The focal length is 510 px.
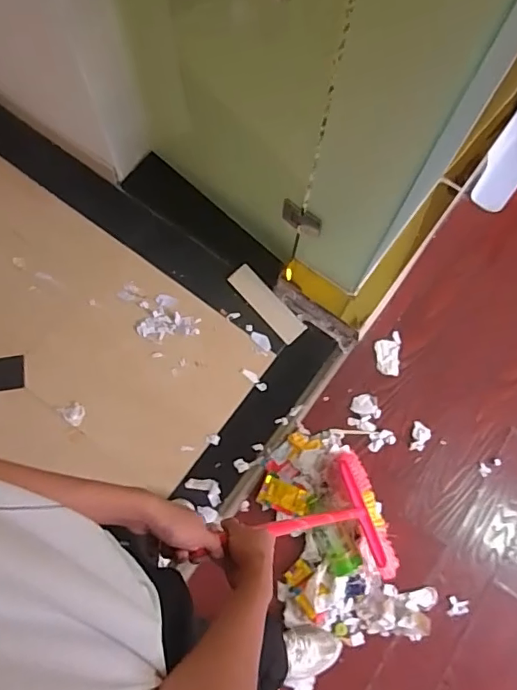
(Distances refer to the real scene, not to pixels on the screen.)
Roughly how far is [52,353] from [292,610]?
3.026 feet

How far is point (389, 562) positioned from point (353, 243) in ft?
2.616

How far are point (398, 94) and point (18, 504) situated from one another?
1090 mm

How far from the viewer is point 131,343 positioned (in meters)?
1.453

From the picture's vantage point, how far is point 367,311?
145.0 centimetres

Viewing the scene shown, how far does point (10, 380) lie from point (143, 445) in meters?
0.408

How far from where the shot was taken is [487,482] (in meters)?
1.355

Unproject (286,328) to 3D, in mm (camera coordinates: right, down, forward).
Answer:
(78, -47, 1462)

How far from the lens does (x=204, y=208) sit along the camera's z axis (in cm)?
155.1

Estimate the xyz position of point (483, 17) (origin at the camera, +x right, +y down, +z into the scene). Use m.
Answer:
(0.400, -0.583, 0.916)

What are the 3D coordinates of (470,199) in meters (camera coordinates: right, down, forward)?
(0.646, -0.442, 1.566)

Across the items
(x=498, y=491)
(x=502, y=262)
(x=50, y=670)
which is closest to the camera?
(x=50, y=670)

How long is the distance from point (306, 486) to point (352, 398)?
273mm

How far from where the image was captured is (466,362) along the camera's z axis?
4.656 ft

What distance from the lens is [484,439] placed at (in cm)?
136.7

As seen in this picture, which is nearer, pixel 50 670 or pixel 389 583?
pixel 50 670

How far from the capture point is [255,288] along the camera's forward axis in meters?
1.496

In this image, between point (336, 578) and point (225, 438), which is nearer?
point (336, 578)

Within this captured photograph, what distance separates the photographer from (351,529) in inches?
50.82

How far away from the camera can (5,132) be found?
1.618 metres

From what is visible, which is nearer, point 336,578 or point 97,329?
point 336,578

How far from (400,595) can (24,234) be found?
1.438 metres

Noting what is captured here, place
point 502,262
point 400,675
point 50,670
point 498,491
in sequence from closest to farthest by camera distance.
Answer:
point 50,670 → point 400,675 → point 498,491 → point 502,262
